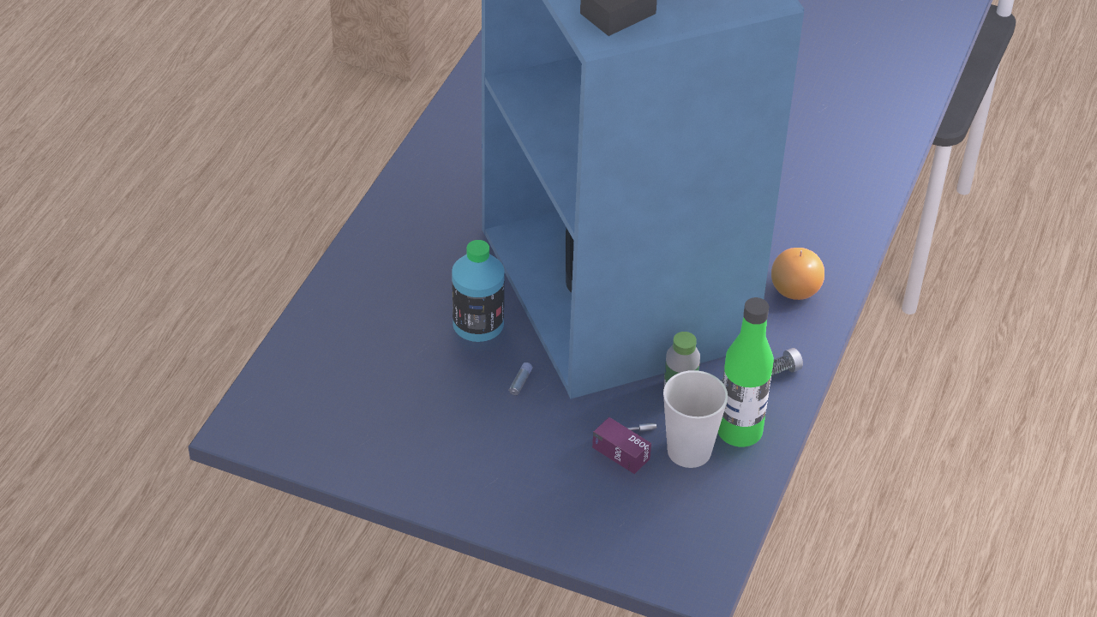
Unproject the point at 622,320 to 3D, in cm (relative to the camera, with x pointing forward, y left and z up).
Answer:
(263.1, -9.5, -1.6)

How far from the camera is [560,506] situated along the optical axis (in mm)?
2576

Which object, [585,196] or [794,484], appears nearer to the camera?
[585,196]

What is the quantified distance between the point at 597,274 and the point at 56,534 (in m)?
1.426

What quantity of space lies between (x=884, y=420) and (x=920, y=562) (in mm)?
328

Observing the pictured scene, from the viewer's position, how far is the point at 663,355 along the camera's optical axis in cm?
271.1

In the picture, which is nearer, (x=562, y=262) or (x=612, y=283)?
(x=612, y=283)

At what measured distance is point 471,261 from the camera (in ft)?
8.846

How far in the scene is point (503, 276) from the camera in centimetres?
271.9

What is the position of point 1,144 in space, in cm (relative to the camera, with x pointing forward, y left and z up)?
(426.0, 114.1, 34.2)

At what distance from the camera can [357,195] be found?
4.174m

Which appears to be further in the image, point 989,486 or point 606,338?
point 989,486

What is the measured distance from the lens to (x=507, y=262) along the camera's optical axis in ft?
9.390

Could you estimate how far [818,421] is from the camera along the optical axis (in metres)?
3.775

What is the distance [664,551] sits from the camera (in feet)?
8.299

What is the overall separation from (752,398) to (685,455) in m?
0.113

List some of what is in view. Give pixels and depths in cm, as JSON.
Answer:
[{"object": "battery", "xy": [520, 379], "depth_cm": 270.6}, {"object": "cup", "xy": [692, 416], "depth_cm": 263.9}]

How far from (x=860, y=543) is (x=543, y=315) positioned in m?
1.043
